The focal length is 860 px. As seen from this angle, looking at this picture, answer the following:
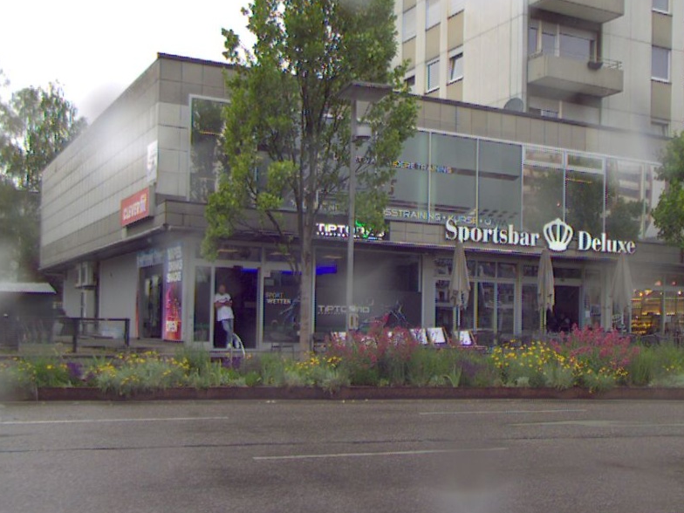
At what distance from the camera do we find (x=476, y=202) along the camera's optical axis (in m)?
28.3

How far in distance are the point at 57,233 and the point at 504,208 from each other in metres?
19.1

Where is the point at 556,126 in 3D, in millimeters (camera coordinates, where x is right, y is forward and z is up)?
(7406, 30202, 4319)

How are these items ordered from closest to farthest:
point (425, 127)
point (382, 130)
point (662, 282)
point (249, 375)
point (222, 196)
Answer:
point (249, 375)
point (222, 196)
point (382, 130)
point (425, 127)
point (662, 282)

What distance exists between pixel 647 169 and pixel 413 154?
8160mm

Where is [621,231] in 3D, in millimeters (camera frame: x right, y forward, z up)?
(10854, 33663, 897)

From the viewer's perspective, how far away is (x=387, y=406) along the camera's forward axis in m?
15.2

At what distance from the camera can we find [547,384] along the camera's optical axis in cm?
1538

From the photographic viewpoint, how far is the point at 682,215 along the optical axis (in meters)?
29.0

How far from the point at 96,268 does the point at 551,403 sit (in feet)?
75.1

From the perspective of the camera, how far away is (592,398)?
14895 millimetres

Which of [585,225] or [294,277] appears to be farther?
[585,225]

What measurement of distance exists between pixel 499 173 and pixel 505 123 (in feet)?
5.46

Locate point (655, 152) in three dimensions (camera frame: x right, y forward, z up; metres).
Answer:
(10.60, 29.53, 3.36)

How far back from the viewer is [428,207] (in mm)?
27530

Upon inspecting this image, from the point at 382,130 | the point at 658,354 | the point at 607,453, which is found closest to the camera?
the point at 607,453

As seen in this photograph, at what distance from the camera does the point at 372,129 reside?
21.6 m

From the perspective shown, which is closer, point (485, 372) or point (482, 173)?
point (485, 372)

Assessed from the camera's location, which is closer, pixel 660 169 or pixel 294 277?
pixel 294 277

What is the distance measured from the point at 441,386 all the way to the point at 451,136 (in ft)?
47.5

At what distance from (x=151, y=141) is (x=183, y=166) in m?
1.05

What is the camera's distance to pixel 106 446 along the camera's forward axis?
8.67 m

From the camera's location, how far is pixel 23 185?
6972 centimetres
